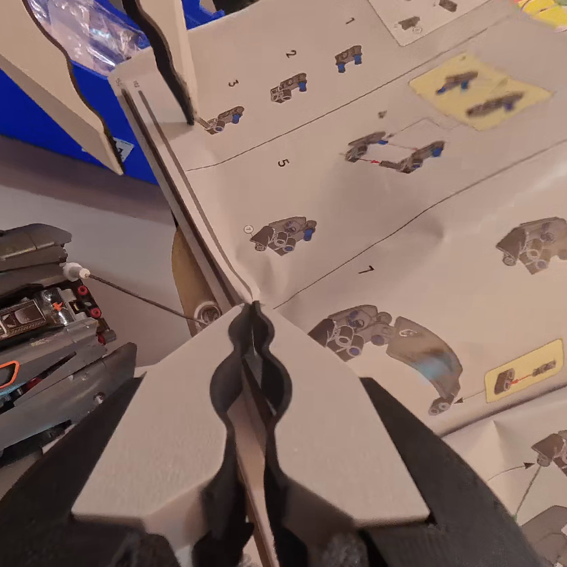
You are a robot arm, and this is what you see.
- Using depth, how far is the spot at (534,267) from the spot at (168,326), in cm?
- 29.5cm.
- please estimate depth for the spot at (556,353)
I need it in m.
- 0.163m.
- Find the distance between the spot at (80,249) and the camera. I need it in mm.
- 330mm.
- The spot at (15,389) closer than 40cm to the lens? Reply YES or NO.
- YES.
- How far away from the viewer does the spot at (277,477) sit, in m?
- 0.068m.
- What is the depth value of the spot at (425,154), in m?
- 0.180m.
